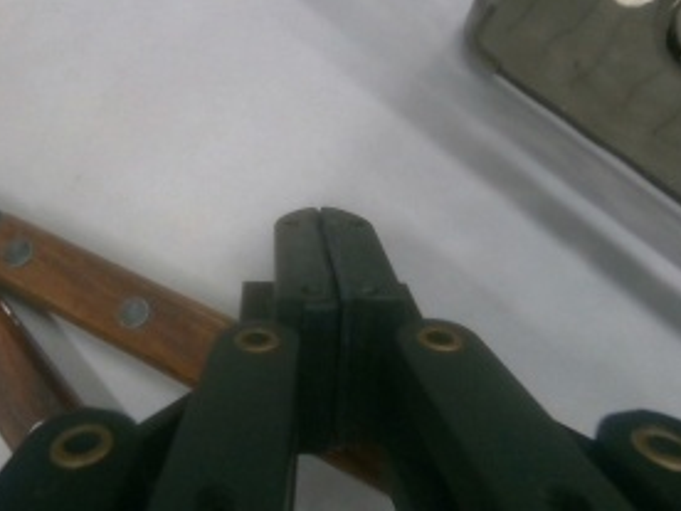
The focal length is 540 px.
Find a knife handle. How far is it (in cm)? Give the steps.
Pixel: (127, 309)
Opposite edges: (83, 327), (114, 265)
Apparent size = √((114 − 83)² + (327 − 265)²) = 69 px
Real size ≈ 1.3 cm
Depth = focal length × real size ÷ apparent size = 540 × 1.3 ÷ 69 = 10.2 cm
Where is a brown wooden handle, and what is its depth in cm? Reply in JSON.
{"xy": [23, 393], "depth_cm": 10.0}
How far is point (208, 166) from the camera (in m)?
0.124
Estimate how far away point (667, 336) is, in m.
0.106
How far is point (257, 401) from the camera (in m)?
0.057
